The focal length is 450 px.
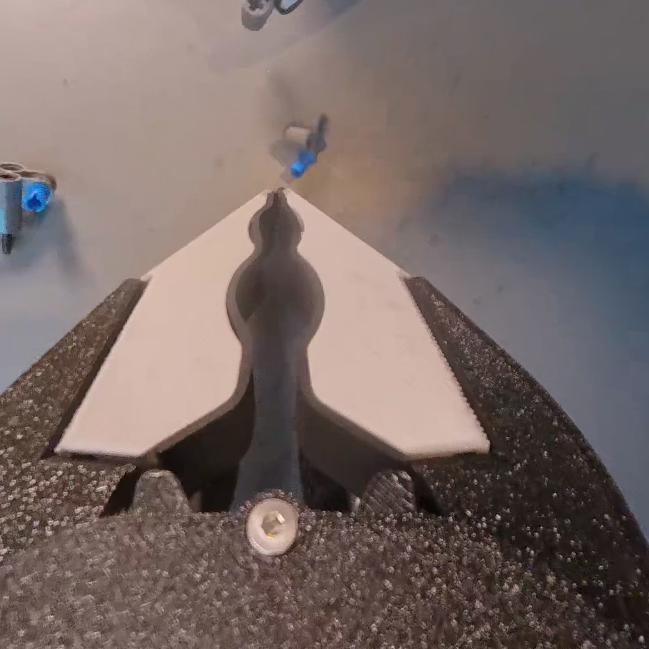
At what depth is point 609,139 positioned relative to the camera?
194 mm

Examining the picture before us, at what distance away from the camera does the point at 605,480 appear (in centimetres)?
7.0

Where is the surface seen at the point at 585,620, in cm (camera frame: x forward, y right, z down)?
(5.4, 2.6, 2.8)

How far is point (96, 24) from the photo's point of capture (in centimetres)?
12.2

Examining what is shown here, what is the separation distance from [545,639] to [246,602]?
0.030 m

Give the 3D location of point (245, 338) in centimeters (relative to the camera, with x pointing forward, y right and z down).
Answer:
(15.1, -2.7, 0.2)

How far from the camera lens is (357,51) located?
153 mm

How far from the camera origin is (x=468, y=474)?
0.226 feet

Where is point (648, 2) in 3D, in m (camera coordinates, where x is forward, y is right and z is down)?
(0.195, 0.148, -0.150)

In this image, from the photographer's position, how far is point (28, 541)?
0.057 meters

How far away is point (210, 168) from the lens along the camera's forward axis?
0.140 metres

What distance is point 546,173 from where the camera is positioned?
185 millimetres

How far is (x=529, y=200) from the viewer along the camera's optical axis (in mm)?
184
